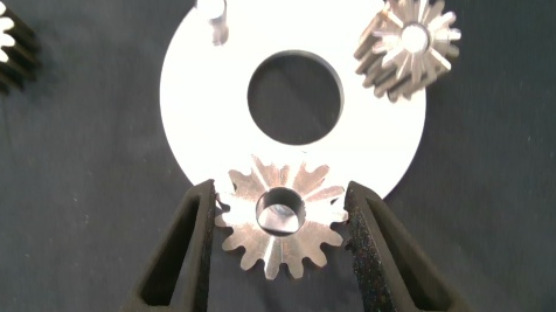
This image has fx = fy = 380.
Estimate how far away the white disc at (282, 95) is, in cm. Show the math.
True span ≈ 13.3 cm
Edges: (160, 95), (424, 95)
Span in the image = 424 − 160 = 264 px
Distance = focal length × true span ÷ span in the image = 380 × 13.3 ÷ 264 = 19.1 cm
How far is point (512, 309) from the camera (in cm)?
20.4
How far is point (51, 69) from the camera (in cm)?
19.0
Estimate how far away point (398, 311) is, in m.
0.078
